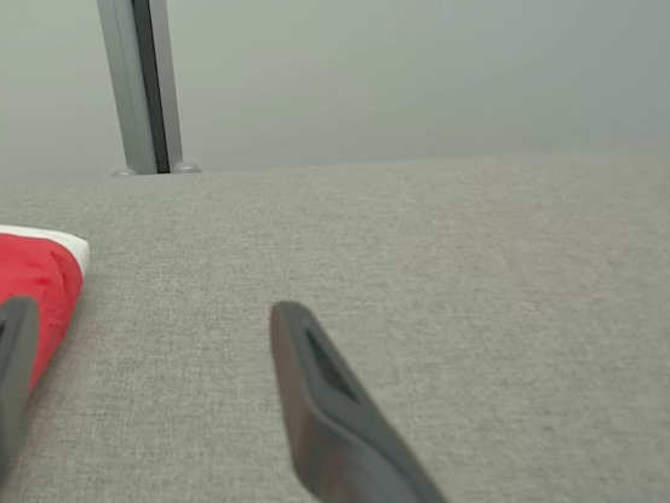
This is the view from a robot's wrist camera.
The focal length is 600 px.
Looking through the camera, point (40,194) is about three hundred seventy-five millimetres away.
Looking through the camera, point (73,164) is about six hundred eighty-two millimetres away.
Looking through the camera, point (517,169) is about four hundred eighteen millimetres away.
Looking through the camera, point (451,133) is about seven hundred twenty-three millimetres away.
